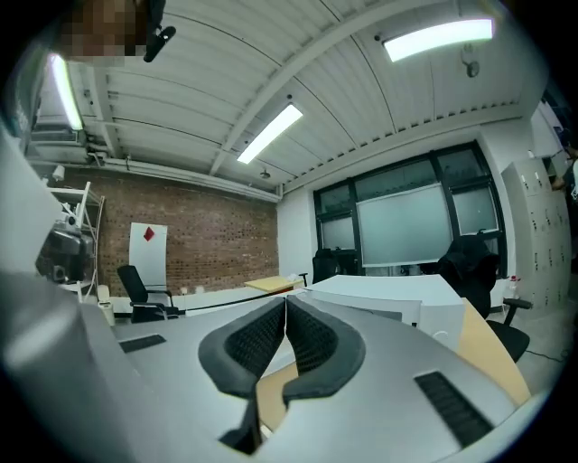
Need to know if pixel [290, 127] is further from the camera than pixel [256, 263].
No
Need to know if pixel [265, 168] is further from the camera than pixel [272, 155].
Yes
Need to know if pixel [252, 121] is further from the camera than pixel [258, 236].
No
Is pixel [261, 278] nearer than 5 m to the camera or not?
Yes
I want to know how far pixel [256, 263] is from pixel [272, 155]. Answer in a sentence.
It's about 2.50 m.
